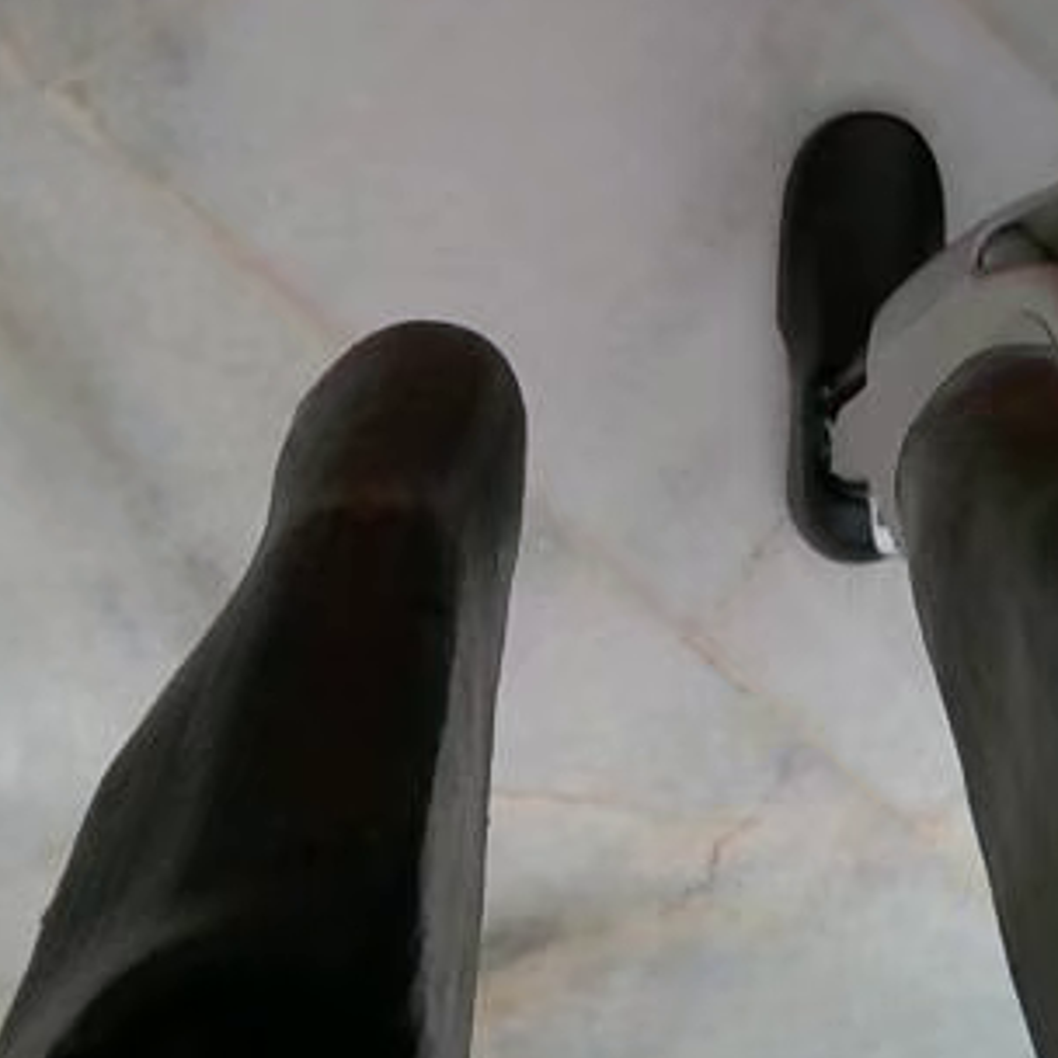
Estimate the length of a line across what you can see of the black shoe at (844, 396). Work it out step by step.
Actual size ~ 19.5 cm
Opposite edges: (827, 556), (876, 117)
Size in pixels = sqrt((876 - 827)**2 + (556 - 117)**2) = 442 px
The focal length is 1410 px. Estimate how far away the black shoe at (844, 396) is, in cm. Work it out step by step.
Distance from the camera = focal length * actual size / size in pixels = 1410 * 19.5 / 442 = 62.2 cm
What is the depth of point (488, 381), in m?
0.123
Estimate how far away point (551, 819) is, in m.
0.686
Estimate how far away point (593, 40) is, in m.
0.631
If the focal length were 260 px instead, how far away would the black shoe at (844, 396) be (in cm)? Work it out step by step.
Distance from the camera = focal length * actual size / size in pixels = 260 * 19.5 / 442 = 11.5 cm
